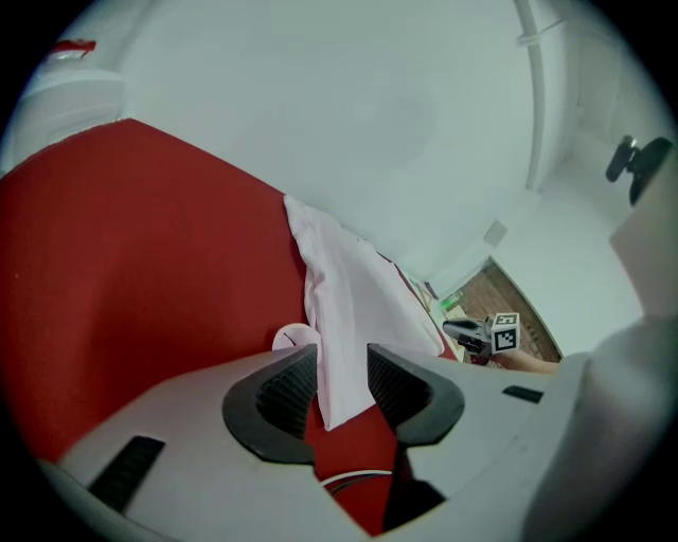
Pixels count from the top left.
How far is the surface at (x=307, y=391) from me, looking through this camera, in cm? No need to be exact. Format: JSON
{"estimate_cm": 10}
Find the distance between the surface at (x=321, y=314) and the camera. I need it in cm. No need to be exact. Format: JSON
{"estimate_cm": 18}
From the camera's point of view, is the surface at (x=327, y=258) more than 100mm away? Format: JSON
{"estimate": true}
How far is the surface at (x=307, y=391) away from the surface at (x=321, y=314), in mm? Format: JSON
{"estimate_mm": 89}
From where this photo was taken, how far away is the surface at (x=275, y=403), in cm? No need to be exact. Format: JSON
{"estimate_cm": 6}
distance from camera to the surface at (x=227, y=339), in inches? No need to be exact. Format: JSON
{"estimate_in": 4}
